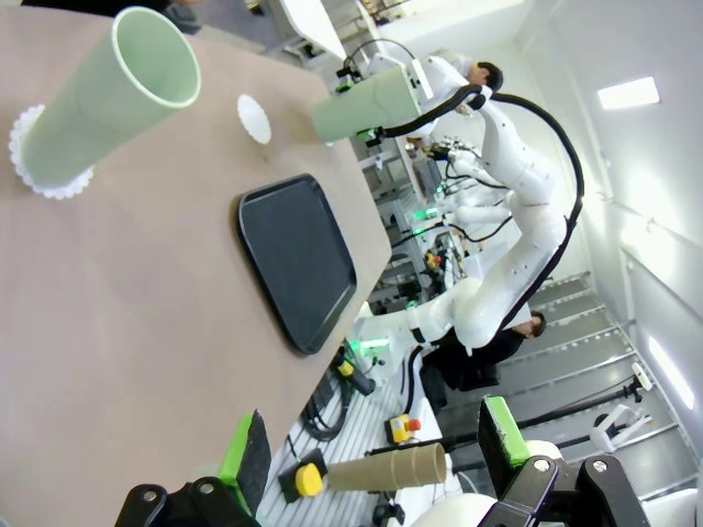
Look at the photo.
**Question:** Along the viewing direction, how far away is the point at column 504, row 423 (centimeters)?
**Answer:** 10.8 cm

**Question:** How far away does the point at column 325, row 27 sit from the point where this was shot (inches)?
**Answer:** 56.7 in

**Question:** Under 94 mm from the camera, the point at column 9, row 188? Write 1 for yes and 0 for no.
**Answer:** 0

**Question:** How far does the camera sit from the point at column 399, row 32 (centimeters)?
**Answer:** 368.2 cm

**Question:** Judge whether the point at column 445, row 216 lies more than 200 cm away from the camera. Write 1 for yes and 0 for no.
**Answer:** 1

